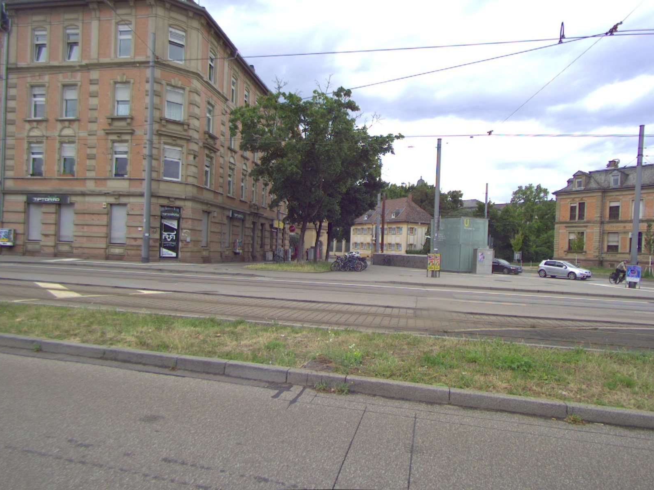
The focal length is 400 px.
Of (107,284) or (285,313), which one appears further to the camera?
(107,284)

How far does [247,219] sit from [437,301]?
2703 cm

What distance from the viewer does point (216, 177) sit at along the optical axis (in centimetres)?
2954

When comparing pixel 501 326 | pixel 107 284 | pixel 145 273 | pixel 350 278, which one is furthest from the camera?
pixel 350 278

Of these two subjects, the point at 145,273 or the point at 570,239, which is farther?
the point at 570,239

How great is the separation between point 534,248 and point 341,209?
5299cm

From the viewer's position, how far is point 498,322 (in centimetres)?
799

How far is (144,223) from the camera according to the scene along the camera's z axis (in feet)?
76.6

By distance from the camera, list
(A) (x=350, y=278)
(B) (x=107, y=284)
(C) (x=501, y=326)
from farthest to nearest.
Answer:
(A) (x=350, y=278) > (B) (x=107, y=284) > (C) (x=501, y=326)

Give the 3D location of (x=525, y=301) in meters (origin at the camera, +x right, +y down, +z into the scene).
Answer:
(5.98, 1.63, 12.02)

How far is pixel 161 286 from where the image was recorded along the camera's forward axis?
11.6 m

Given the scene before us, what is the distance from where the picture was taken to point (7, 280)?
11.4m

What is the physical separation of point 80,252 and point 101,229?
1958mm

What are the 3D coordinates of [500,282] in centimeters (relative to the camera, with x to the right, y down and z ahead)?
(795, 167, 1839)

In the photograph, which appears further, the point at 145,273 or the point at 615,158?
the point at 615,158

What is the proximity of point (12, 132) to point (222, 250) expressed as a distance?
49.4ft

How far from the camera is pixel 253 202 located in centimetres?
3715

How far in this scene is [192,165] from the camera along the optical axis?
1024 inches

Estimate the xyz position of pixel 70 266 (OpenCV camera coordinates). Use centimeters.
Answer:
(-1167, 93, 1841)

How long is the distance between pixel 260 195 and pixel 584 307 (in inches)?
1285

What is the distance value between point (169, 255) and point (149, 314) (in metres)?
19.5

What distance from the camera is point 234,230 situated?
33042 mm

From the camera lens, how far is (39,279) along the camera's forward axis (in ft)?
40.0
